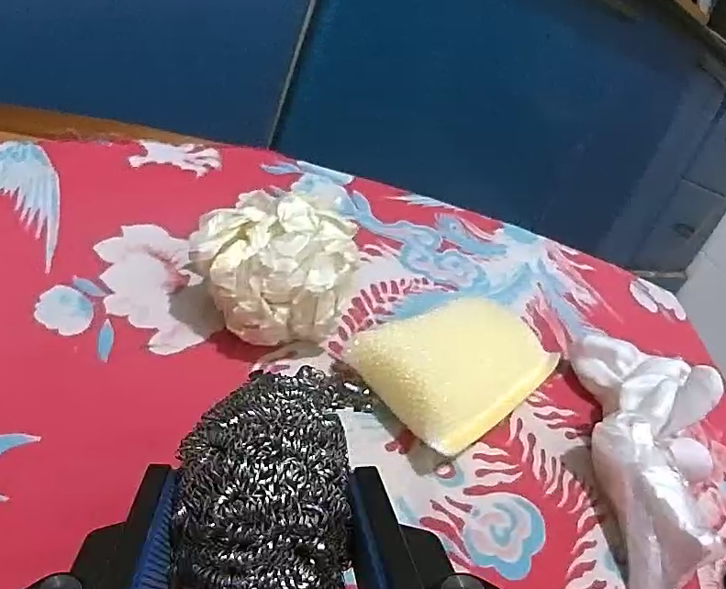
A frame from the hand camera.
[INFO] the yellow sponge at [449, 371] distance from lens: 200mm
[INFO] more distant of the steel wool scourer at [265, 514] / the crumpled cream paper ball at [273, 264]: the crumpled cream paper ball
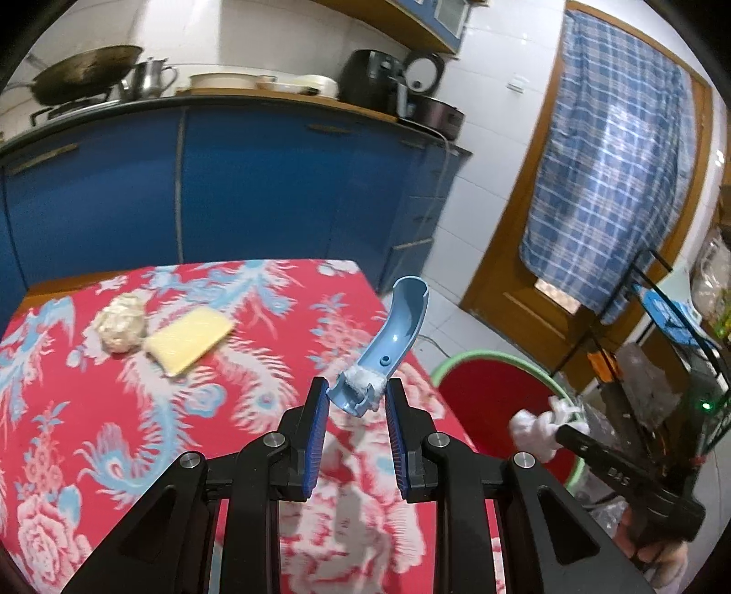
[INFO] the crumpled off-white paper ball at [121, 322] distance from lens: 191mm
[INFO] more distant of the red floral tablecloth at [182, 411] / the yellow sponge at [189, 338]: the yellow sponge
